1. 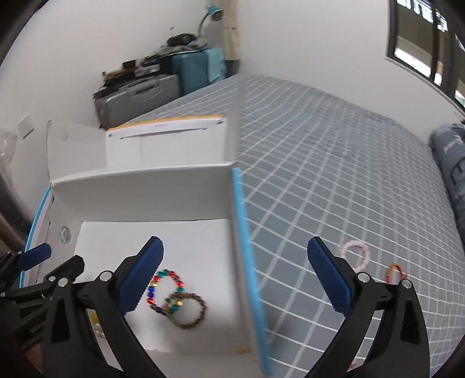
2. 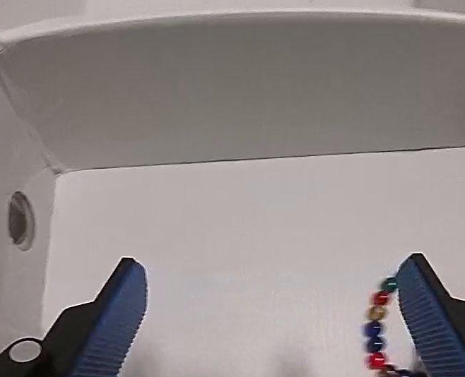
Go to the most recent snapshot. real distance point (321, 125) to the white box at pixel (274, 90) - 4.7 cm.
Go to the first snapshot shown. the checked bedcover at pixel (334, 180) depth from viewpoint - 41.2 cm.
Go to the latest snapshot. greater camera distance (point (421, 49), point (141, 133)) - Point (141, 133).
